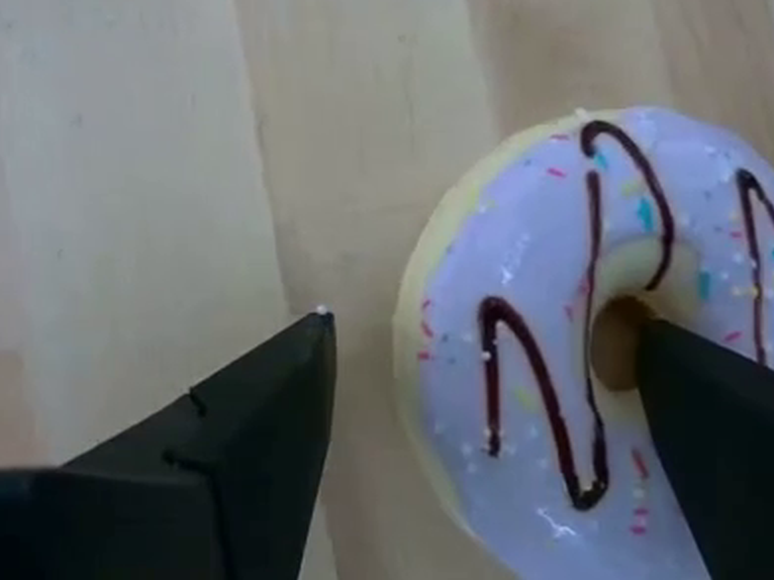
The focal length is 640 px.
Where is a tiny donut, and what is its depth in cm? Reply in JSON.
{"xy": [626, 206], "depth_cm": 9.7}
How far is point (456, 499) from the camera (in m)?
0.091
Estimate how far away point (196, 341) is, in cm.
11.1
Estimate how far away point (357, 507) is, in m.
0.113
